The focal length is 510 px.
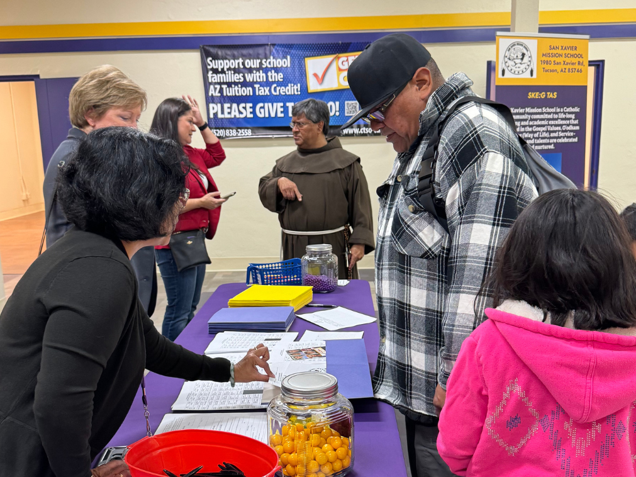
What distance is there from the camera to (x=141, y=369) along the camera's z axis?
3.68 ft

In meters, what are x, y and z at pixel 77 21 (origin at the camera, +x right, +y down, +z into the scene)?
(-2.66, -2.39, 5.61)

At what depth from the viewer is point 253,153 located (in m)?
5.88

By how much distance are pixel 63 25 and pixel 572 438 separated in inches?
247

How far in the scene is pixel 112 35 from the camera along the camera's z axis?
564 cm

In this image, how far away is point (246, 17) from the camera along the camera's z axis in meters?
5.66

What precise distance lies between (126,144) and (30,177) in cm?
1148

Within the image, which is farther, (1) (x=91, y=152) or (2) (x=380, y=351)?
(2) (x=380, y=351)

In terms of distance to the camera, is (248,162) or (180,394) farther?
(248,162)

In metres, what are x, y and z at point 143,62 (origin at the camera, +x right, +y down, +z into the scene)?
(-1.96, -1.97, 5.70)

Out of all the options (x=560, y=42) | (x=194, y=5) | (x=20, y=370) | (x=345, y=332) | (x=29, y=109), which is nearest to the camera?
(x=20, y=370)

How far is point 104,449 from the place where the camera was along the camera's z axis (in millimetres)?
1137

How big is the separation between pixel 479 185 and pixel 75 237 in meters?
0.85

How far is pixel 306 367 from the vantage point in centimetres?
144

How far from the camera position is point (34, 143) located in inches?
436

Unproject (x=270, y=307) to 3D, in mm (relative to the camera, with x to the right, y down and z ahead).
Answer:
(-186, 271, 2008)

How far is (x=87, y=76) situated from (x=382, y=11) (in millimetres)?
4463

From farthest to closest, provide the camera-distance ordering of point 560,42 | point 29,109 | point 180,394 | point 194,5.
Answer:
point 29,109
point 194,5
point 560,42
point 180,394

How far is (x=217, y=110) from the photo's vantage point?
574 centimetres

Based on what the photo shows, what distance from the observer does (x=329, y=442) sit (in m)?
1.02

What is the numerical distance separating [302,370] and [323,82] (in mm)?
4749

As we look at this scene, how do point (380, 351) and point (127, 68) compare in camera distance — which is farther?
point (127, 68)

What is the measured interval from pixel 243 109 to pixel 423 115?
471 cm
